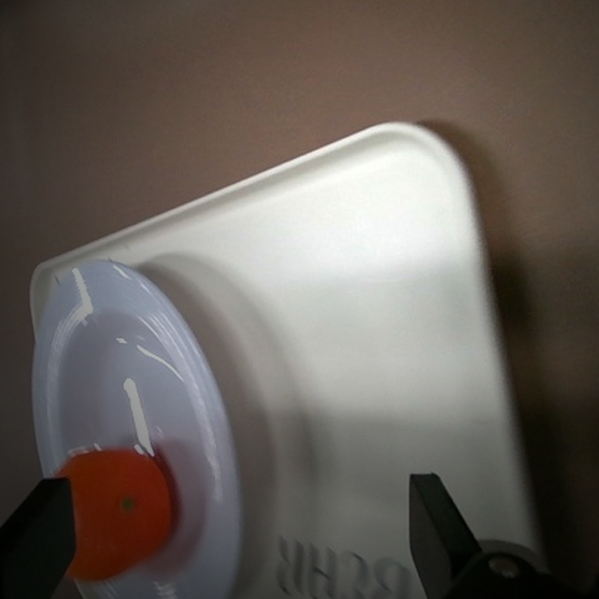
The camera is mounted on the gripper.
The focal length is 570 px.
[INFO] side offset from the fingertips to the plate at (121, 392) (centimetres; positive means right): -9.1
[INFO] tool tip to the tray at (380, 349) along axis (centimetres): 8.5
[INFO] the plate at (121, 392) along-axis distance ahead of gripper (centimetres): 20.4
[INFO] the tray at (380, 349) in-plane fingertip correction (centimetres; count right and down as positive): 5.5, -1.8
